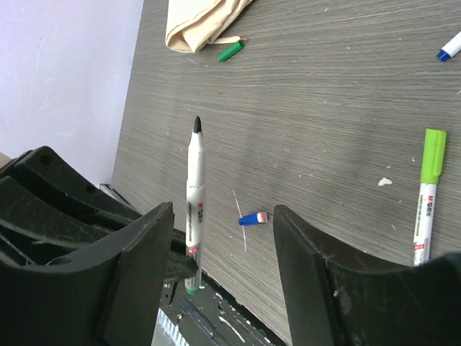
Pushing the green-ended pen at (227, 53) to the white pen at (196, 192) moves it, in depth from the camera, closer
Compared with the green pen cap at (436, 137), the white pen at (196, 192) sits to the left in the photo.
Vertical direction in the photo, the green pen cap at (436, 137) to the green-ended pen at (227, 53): up.
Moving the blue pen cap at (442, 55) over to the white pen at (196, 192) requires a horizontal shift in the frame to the left.
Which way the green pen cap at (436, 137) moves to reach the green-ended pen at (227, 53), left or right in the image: left.
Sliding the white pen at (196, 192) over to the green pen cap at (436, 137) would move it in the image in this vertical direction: up.
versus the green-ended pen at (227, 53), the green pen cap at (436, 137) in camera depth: closer
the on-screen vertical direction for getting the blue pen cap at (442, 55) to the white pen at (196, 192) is down
